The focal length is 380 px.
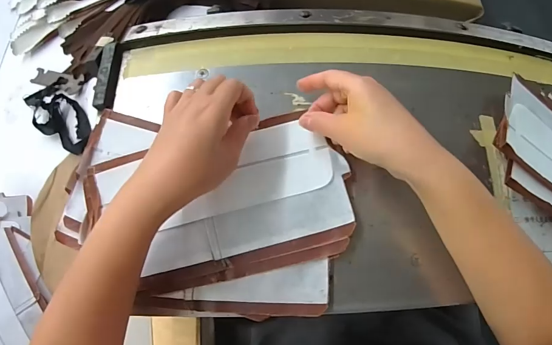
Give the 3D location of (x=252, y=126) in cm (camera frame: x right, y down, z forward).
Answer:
(-2.0, -3.9, 31.1)

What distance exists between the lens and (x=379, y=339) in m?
0.470

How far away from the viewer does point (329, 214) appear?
0.310 metres

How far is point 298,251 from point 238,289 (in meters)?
0.060

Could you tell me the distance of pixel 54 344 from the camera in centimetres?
21.5

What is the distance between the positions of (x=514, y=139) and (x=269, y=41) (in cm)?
26.2

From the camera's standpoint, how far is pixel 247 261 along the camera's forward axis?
307 mm

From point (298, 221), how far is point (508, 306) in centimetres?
18.7

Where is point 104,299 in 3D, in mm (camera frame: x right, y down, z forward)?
(-121, 85, 231)

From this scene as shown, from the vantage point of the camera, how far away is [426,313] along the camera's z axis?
0.438 metres

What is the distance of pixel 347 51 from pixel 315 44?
0.112ft

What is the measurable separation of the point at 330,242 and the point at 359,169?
7.5 centimetres

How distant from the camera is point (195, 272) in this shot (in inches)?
12.09

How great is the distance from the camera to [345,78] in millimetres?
289

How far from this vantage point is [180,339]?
0.404 m

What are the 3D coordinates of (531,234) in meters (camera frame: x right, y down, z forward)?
(0.259, 0.051, 0.311)

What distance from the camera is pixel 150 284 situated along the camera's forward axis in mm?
308
